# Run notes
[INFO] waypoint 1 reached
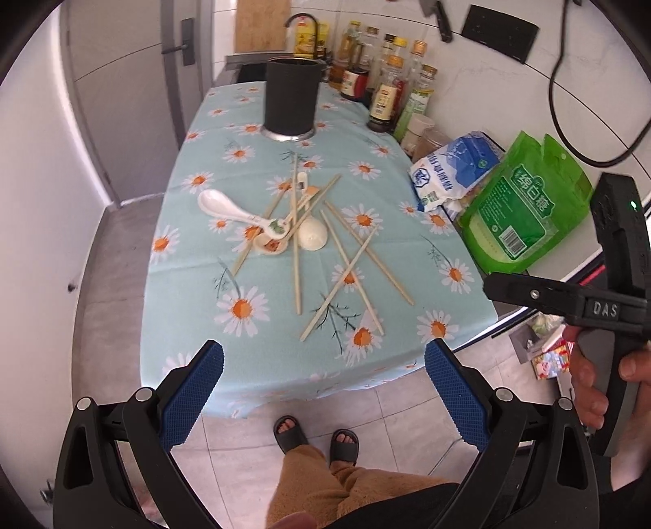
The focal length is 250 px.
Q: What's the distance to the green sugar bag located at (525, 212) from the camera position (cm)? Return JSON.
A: {"answer_cm": 26.5}
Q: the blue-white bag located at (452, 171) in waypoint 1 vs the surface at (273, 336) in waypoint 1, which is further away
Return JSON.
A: {"answer": "blue-white bag located at (452, 171) in waypoint 1"}
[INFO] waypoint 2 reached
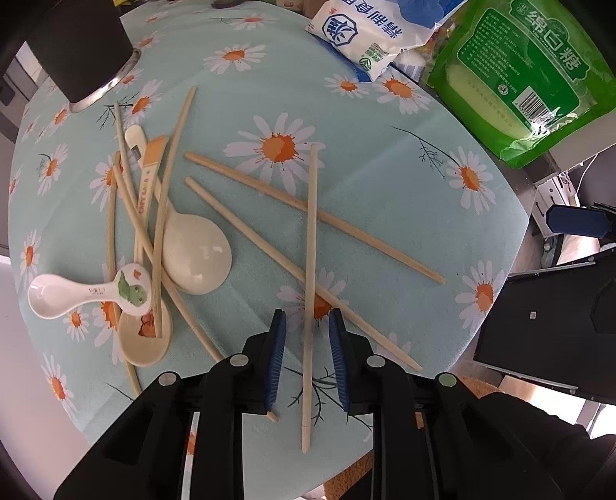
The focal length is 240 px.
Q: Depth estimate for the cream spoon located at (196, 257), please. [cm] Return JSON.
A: {"answer_cm": 11.8}
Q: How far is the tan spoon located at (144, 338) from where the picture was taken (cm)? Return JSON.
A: {"answer_cm": 11.3}
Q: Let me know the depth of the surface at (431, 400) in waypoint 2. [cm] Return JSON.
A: {"answer_cm": 6.3}
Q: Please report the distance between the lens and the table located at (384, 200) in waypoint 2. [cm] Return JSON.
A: {"answer_cm": 14.7}
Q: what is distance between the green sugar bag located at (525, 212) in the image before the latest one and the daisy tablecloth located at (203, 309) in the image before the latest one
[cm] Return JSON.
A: {"answer_cm": 43.4}
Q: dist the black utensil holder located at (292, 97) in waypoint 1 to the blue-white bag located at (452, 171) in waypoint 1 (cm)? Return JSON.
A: {"answer_cm": 31.4}
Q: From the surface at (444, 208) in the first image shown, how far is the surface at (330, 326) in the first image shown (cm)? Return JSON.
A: {"answer_cm": 30.0}
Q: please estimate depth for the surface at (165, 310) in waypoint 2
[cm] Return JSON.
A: {"answer_cm": 11.3}
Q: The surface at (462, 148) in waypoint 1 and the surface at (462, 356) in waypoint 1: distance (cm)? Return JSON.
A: {"answer_cm": 121.4}
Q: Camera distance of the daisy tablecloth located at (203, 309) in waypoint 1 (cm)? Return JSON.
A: {"answer_cm": 25.5}
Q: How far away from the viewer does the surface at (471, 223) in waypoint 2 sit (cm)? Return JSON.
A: {"answer_cm": 15.3}
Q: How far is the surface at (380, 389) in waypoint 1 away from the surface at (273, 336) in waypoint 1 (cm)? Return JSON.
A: {"answer_cm": 98.4}
